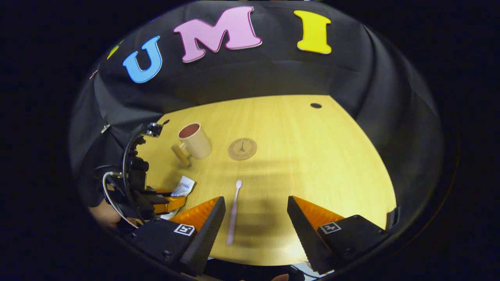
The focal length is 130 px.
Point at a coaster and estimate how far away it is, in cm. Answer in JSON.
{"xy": [242, 149], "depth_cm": 37.5}
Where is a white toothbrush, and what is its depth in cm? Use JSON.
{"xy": [233, 219], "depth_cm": 21.7}
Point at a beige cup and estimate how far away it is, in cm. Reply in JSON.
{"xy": [188, 139], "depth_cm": 30.8}
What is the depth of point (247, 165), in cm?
32.7
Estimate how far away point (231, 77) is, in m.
0.530
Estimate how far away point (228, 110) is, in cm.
58.8
